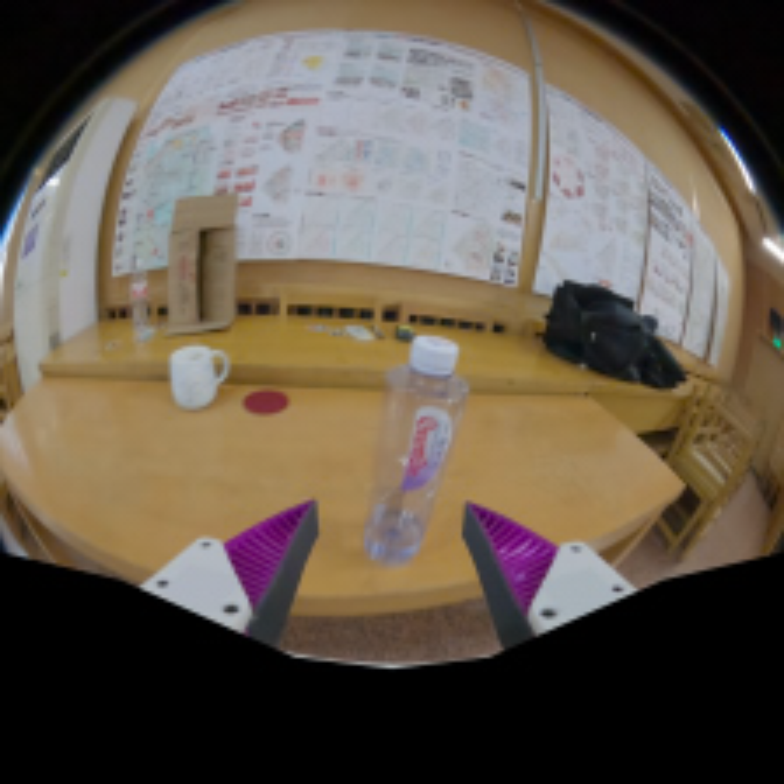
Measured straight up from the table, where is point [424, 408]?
Roughly 19.3 cm

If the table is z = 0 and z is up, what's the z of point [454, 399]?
Roughly 20.1 cm

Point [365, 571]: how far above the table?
Roughly 0.0 cm

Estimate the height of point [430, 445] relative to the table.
Roughly 16.6 cm

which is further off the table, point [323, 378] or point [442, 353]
Point [442, 353]

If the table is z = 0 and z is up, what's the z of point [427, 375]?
Roughly 21.2 cm

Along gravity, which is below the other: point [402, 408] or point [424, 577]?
Point [424, 577]

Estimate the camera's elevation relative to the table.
Roughly 28.9 cm

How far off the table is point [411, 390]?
Roughly 20.3 cm

